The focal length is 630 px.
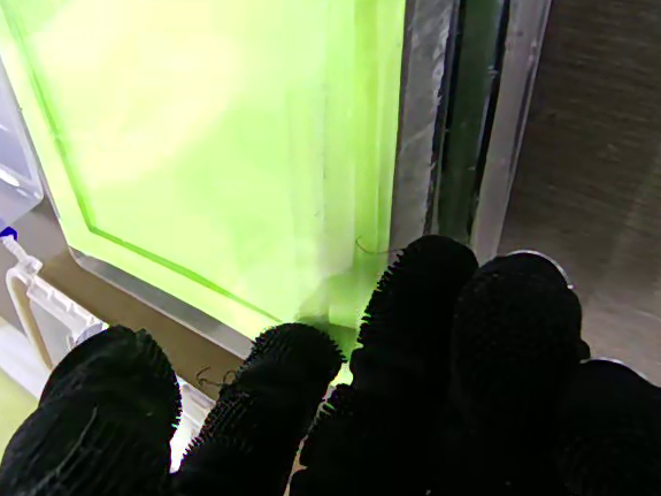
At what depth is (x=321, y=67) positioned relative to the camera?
0.109 m

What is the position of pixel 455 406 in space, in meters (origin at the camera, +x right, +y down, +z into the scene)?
(0.020, 0.026, 0.107)

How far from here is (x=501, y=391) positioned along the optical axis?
102mm

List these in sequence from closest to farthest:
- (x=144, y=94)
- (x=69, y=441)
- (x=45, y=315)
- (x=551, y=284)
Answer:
(x=69, y=441) < (x=551, y=284) < (x=144, y=94) < (x=45, y=315)

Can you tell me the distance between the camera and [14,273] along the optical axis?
9.94 inches

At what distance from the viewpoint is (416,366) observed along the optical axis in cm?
11.6

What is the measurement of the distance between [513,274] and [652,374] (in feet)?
0.257

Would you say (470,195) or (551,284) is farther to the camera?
(470,195)

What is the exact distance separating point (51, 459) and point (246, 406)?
2.08 inches

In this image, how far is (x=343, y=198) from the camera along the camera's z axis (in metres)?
0.126

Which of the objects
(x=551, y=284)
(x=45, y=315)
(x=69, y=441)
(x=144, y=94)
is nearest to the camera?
(x=69, y=441)

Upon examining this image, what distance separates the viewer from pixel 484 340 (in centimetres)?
10.6

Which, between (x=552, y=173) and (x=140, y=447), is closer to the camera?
(x=140, y=447)

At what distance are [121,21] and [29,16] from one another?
0.032 metres

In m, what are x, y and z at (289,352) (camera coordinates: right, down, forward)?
(-0.010, 0.025, 0.147)

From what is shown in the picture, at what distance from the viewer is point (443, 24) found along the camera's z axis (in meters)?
0.114

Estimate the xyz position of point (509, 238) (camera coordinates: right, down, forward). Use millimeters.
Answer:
(46, -2, 168)

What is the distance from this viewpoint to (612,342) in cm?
16.8

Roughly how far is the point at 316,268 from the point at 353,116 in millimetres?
41

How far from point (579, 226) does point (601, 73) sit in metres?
0.037

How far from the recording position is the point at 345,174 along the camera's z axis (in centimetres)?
12.2

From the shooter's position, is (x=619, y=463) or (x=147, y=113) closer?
(x=619, y=463)

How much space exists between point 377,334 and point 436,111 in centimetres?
4.5
